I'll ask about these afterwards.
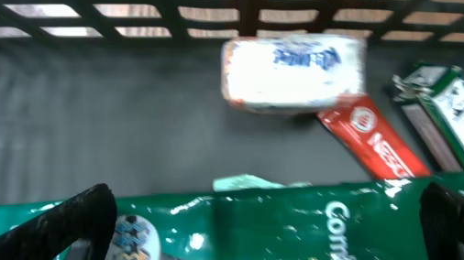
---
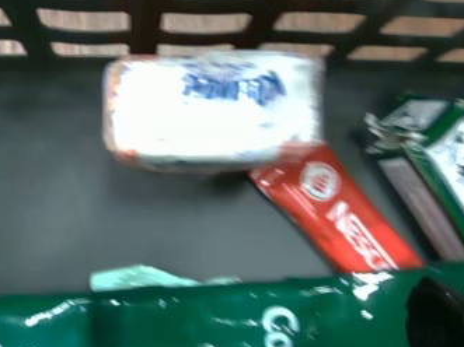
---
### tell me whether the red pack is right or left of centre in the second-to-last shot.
Right

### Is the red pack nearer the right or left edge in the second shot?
Right

